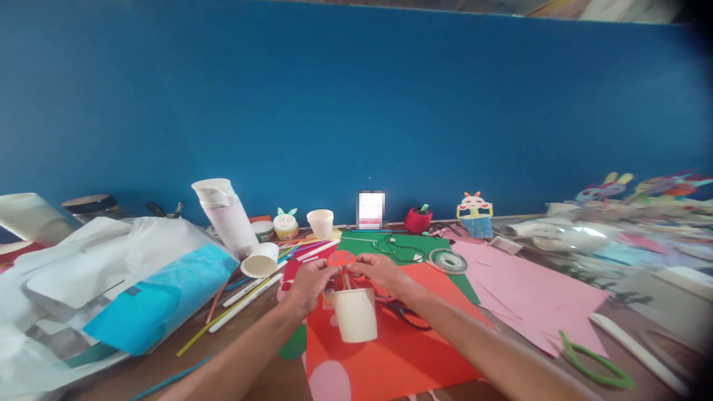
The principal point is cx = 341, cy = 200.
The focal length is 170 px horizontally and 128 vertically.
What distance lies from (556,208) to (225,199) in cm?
89.2

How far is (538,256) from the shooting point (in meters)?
0.42

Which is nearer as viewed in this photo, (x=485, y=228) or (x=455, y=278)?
(x=455, y=278)

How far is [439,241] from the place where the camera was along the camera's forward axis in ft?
1.57

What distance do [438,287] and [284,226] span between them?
1.285 ft

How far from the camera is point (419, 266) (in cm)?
39.8

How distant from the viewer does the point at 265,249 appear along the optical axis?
0.41 m

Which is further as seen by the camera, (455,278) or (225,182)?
(455,278)

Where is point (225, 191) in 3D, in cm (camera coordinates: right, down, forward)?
(-20.4, -2.1, 30.6)

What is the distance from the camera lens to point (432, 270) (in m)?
0.39

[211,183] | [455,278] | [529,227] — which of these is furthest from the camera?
[529,227]

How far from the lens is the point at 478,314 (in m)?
0.30

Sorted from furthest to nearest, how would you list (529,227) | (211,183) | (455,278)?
(529,227), (455,278), (211,183)

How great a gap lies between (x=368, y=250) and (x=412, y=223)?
0.565ft

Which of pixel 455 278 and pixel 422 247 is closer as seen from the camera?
pixel 455 278

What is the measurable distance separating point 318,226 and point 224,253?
0.703ft

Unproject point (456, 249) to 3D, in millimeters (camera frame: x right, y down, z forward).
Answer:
(296, 168, 452)

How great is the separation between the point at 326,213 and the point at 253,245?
0.20 m

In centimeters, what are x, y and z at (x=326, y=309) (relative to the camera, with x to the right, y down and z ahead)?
(-2.5, 24.9, 29.8)

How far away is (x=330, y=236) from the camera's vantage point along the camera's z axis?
1.624ft

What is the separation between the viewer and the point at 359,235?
50.3cm

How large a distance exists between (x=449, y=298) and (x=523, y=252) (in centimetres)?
28.5

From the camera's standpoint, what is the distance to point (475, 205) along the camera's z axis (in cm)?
49.4
